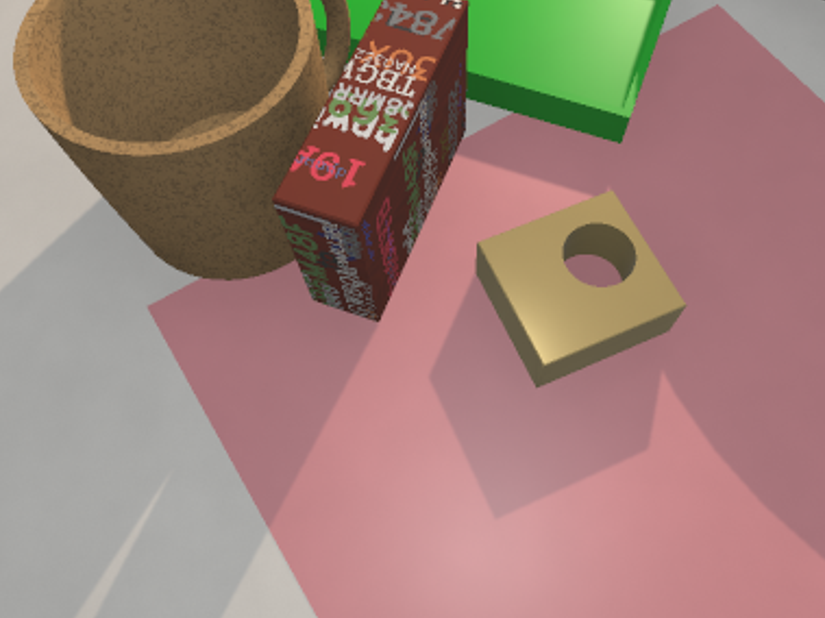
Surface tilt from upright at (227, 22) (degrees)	2
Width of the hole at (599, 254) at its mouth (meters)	0.029
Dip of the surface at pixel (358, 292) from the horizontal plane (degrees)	90
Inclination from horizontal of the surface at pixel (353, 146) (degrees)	0
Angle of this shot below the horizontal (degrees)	63
